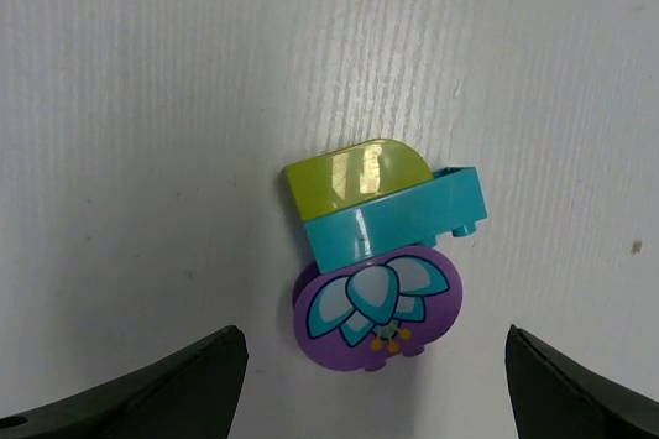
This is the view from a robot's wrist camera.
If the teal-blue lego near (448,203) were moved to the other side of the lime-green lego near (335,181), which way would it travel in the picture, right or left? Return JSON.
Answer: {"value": "left"}
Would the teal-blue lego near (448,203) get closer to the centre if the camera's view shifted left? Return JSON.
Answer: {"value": "no"}
